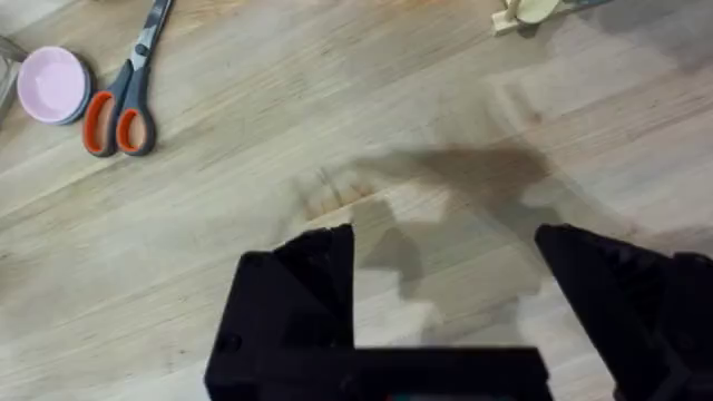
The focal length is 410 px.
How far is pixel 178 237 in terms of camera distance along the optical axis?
42.2cm

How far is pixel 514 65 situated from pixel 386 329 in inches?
10.77

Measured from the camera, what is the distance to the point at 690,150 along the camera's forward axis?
13.74 inches

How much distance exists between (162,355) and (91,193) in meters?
0.190

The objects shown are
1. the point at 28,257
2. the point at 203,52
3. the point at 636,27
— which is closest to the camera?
the point at 636,27

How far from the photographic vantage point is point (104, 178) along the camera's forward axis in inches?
17.14

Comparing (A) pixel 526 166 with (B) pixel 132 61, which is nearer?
(A) pixel 526 166

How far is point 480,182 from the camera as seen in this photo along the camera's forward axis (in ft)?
1.233

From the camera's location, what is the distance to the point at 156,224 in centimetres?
42.6

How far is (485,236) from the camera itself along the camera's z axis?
1.232ft

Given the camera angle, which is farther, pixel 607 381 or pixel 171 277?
pixel 171 277

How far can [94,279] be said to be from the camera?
0.438m

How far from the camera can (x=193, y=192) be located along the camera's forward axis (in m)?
0.420

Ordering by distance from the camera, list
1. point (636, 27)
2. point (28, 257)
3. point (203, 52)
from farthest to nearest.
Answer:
point (28, 257) > point (203, 52) > point (636, 27)

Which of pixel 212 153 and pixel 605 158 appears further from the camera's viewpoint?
pixel 212 153

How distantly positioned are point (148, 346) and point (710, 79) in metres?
0.586

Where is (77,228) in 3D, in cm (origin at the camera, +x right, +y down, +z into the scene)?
(-30.0, 2.6, 44.0)

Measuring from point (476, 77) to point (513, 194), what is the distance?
0.372ft

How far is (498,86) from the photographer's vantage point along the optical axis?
14.68 inches

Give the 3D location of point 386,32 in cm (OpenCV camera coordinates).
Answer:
(3.1, -16.5, 38.9)

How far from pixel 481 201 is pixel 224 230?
255 mm

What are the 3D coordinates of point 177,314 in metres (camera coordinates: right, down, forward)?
(-0.183, 0.115, 0.423)

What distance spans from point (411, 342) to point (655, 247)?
231mm
